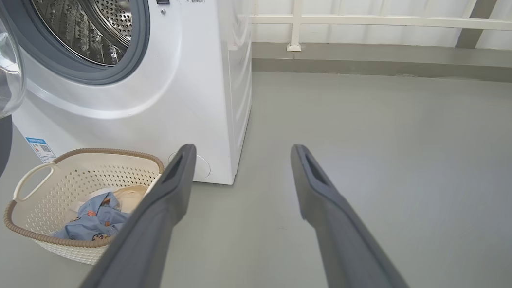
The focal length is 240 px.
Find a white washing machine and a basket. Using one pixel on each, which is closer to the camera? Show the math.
White washing machine: at (111, 81), depth: about 50.7 cm
Basket: at (92, 169), depth: about 59.9 cm
Depths: 50.7 < 59.9
Closer: white washing machine
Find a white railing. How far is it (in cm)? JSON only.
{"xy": [297, 18], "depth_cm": 114.2}
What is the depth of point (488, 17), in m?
1.025
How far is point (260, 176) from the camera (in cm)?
64.7
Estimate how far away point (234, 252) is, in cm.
48.8
